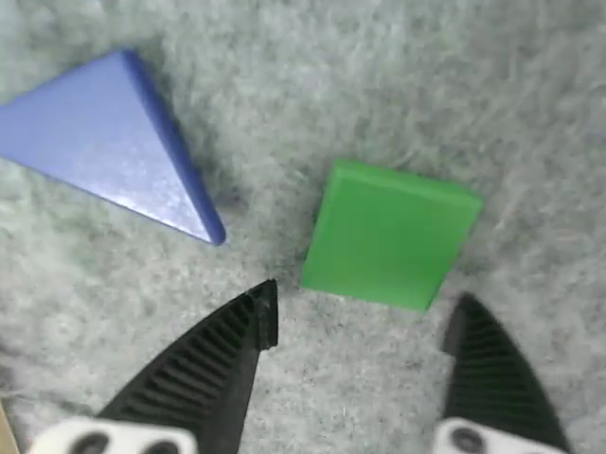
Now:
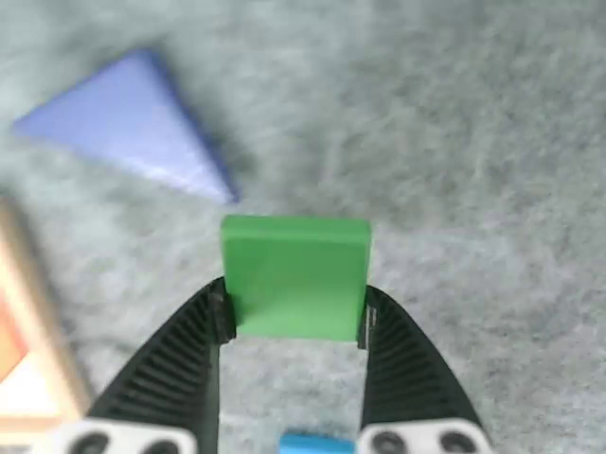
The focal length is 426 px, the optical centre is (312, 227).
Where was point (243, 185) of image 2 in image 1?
[229, 221]
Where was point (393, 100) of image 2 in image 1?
[416, 136]
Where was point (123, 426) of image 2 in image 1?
on the gripper
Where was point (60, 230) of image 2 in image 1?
[1, 261]
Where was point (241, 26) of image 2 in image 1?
[246, 34]
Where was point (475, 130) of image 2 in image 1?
[507, 177]
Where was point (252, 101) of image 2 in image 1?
[250, 124]
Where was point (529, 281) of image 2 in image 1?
[553, 354]
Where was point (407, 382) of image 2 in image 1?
on the gripper
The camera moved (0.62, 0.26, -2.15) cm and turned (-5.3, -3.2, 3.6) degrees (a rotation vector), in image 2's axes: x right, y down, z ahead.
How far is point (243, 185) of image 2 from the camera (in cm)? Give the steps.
Match in image 1: (229, 221)
Lens distortion: small
Without the rotation = (229, 221) rotated by (5.3, 3.2, -3.6) degrees = (252, 186)
Shift in x = 252 − 243 = 9 px, too small to triangulate
Depth by eye ≈ 13.5 cm
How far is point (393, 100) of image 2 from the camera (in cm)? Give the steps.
Match in image 1: (416, 136)
Lens distortion: small
Without the rotation = (416, 136) rotated by (5.3, 3.2, -3.6) degrees = (437, 85)
Shift in x = 437 − 393 = 44 px
Pixels from centre = 437 − 312 = 125 px
Depth = (focal length × move right − pixels from centre × move ahead) / shift = (426 × 0.62 − 125 × (-2.15)) / 44 = (264.12 − (-268.75)) / 44 = 532.87 / 44 = 12.1 cm
